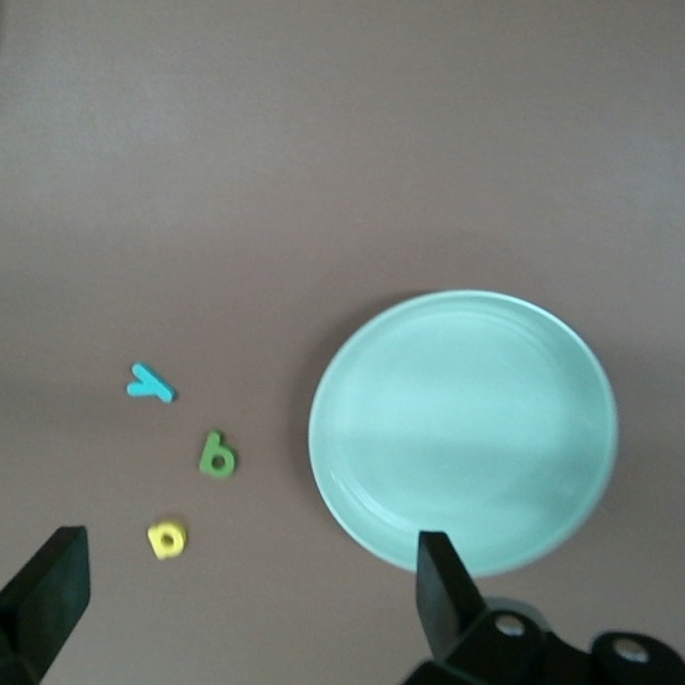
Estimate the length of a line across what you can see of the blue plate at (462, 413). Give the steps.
Real size ≈ 19.8 cm
Edge pixels: (310, 433), (616, 433)
Apparent size = 616 - 310 = 306 px
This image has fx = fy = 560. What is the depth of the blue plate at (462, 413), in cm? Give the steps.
Depth = focal length * real size / apparent size = 560 * 19.8 / 306 = 36.2 cm
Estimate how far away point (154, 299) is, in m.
0.392
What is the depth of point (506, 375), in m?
0.378
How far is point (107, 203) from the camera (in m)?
0.381
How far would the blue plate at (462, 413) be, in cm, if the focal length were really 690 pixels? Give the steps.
Depth = focal length * real size / apparent size = 690 * 19.8 / 306 = 44.6 cm
